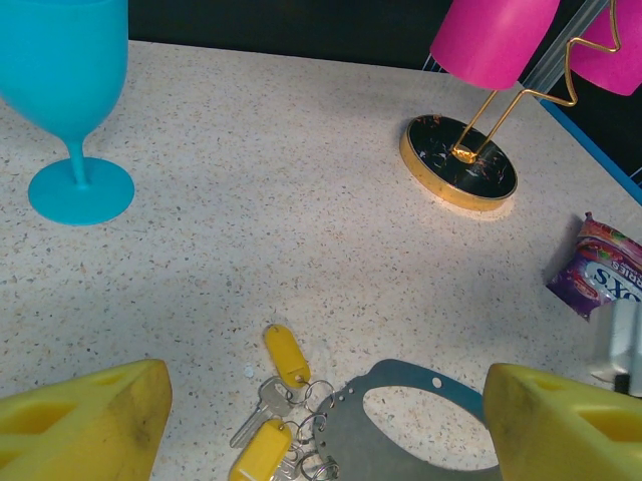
[request] Which way, right or left, is the wrong direction to pan the camera to centre the blue goblet?
[reply] Right.
[request] If you stood beside the camera facing the same way as the lens, which side is the blue goblet on, left or right?
[reply] Left.
